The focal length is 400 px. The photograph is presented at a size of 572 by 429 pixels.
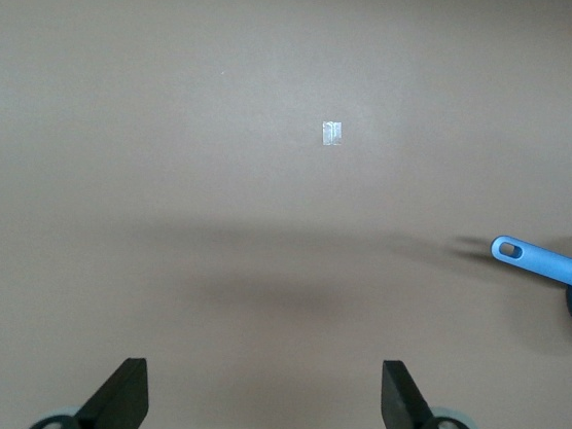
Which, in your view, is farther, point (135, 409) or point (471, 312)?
point (471, 312)

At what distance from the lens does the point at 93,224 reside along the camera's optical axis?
0.560 meters

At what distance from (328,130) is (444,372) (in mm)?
403

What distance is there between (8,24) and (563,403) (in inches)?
37.71

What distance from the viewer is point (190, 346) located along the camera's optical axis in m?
0.592

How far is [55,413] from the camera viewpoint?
0.615m

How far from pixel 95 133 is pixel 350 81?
0.348 m

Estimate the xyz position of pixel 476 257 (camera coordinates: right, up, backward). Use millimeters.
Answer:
(274, -62, -565)

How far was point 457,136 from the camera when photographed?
53.6 cm

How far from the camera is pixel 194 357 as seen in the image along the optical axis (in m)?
0.595

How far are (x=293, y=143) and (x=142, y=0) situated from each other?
26.6 cm

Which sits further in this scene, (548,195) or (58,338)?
(58,338)

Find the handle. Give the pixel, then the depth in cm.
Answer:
(550, 263), 48.4 cm

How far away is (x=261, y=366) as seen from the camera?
59.7 cm

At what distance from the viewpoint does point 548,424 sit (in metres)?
0.609

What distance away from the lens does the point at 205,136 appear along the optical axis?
1.763 ft

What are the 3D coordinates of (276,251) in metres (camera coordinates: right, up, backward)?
(-0.014, -0.052, -0.566)
